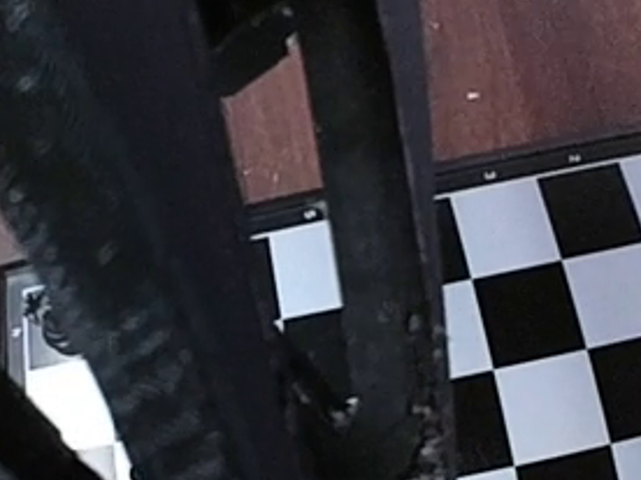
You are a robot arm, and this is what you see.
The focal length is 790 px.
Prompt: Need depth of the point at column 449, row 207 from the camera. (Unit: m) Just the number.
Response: 0.270

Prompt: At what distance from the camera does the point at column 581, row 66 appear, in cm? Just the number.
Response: 30.5

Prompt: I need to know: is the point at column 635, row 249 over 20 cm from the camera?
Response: Yes

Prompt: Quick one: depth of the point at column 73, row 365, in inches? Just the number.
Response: 10.5

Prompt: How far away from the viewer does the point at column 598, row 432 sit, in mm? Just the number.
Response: 231

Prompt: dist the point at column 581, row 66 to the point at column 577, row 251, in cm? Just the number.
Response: 9.1

